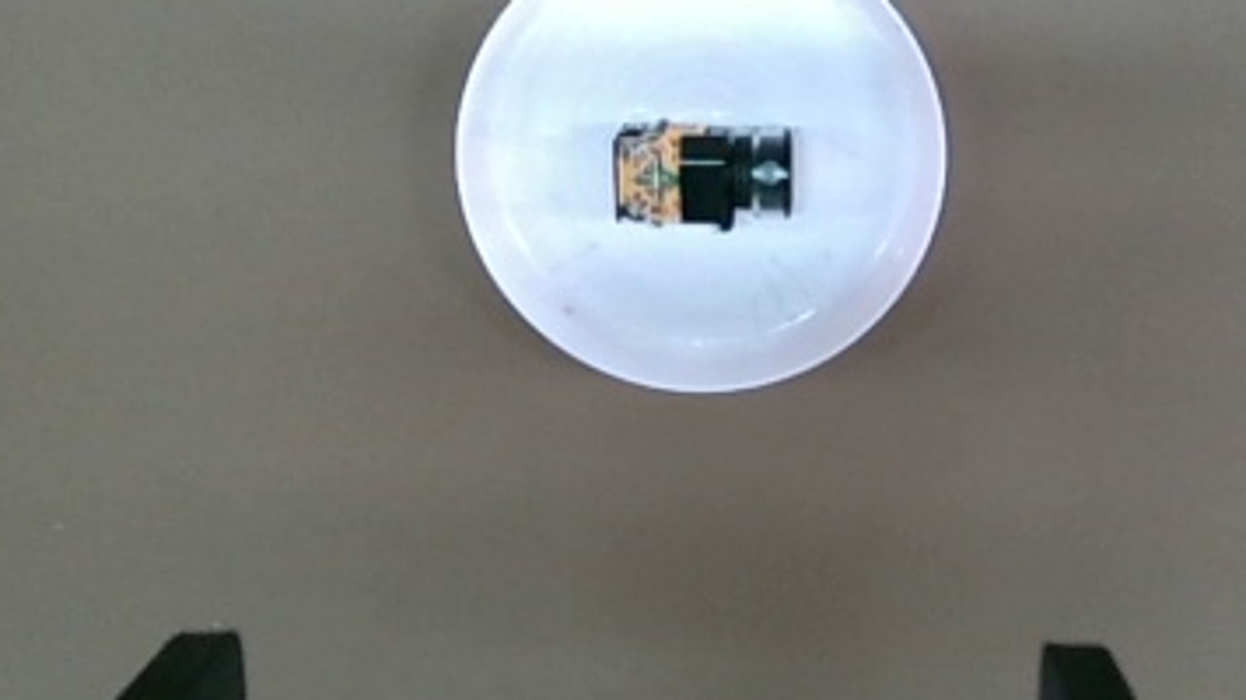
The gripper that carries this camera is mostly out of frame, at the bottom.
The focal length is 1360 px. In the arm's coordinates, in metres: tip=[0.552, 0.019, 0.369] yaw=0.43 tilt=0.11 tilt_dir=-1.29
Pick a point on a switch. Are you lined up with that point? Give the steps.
Switch: pixel (698, 180)
Going straight down, the gripper lands at: (720, 135)
Gap right in the image ≈ -0.008 m
Gap up in the image ≈ -0.016 m
Image right, in the arm's axes = (cos(yaw), sin(yaw)) = (cos(0.43), sin(0.43)) = (0.909, 0.417)
Image up, in the arm's axes = (-sin(yaw), cos(yaw)) = (-0.417, 0.909)
Move = gap right × image right + gap up × image up = -0.008 × (0.909, 0.417) + (-0.016) × (-0.417, 0.909) = (-0.001, -0.018) m
Goal = tip + move = (0.552, 0.019) + (-0.001, -0.018) = (0.551, 0.001) m
Distance to move = √((-0.001)² + (-0.018)²) = 0.018 m
Lined up (within 0.02 m)? 0.018 < 0.02, so yes
